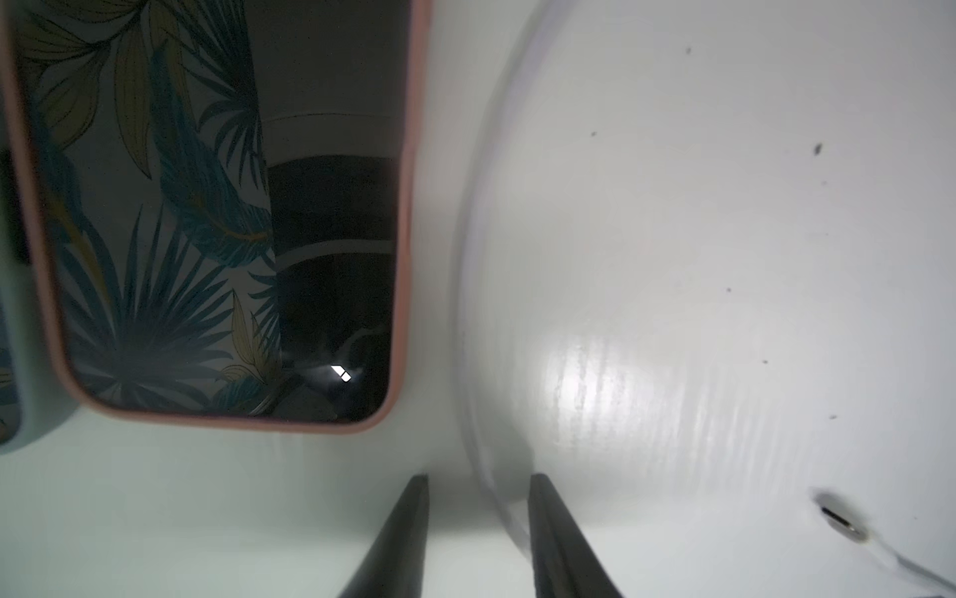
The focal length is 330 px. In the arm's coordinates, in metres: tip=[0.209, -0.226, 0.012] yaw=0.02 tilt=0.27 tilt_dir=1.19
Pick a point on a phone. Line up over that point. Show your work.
Phone: at (214, 127)
Where the gripper would land: (476, 484)
Error right in the picture ≈ -0.056 m
Error up in the picture ≈ 0.088 m
Picture right, in the arm's axes = (cos(yaw), sin(yaw)) = (cos(0.02), sin(0.02)) = (1.000, 0.020)
Picture up, in the arm's axes = (-sin(yaw), cos(yaw)) = (-0.020, 1.000)
Move = error right × picture right + error up × picture up = -0.056 × (1.000, 0.020) + 0.088 × (-0.020, 1.000) = (-0.058, 0.087) m
Target = tip + move = (0.209, -0.226) + (-0.058, 0.087) = (0.151, -0.139) m
Length of the move = √((-0.058)² + 0.087²) = 0.105 m
Lined up before the move (within 0.02 m)? 0.105 ≥ 0.02, so no
